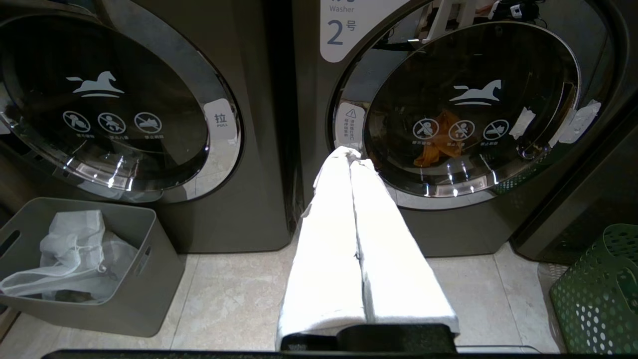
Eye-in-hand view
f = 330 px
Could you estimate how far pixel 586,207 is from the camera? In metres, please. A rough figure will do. About 0.88 m from the camera.
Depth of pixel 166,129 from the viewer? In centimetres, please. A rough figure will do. Depth: 71 cm.
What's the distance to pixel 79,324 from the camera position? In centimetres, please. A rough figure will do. Depth: 91 cm.
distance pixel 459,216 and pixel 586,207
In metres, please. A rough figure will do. About 0.33 m apart.
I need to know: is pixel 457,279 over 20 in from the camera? Yes.
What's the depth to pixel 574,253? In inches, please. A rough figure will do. It's roughly 41 in from the lens.
